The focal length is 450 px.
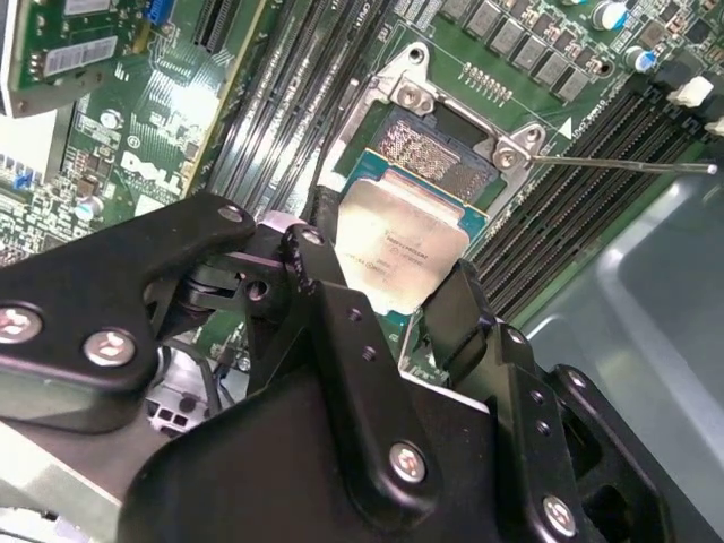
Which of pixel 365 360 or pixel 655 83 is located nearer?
pixel 365 360

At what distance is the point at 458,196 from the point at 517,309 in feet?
0.23

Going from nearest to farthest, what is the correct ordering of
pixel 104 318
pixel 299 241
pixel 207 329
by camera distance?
1. pixel 104 318
2. pixel 299 241
3. pixel 207 329

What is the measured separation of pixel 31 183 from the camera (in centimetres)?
19.9

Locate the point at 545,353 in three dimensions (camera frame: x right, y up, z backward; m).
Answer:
(0.087, -0.040, -0.210)

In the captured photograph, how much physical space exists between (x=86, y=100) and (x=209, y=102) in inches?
1.98

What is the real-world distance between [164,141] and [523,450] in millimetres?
177

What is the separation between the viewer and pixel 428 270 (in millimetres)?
148

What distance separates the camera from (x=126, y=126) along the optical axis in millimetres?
183

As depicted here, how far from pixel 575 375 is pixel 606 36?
12.4cm

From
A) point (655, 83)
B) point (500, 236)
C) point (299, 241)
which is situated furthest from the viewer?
point (500, 236)

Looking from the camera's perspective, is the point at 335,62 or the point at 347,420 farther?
the point at 335,62

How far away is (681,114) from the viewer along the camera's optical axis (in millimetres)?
160

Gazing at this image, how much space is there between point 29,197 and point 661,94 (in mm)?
264

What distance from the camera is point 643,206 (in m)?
0.19

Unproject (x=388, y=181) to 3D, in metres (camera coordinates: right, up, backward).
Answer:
(0.009, 0.027, -0.136)

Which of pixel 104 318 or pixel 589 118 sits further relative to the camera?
pixel 589 118

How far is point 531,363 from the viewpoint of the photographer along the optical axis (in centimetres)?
11.0

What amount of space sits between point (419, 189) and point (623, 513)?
96 millimetres

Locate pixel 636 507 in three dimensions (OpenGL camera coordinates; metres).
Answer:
(0.053, -0.046, -0.086)

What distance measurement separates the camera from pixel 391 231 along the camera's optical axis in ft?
0.46

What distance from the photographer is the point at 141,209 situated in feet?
0.67

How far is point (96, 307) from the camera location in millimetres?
65
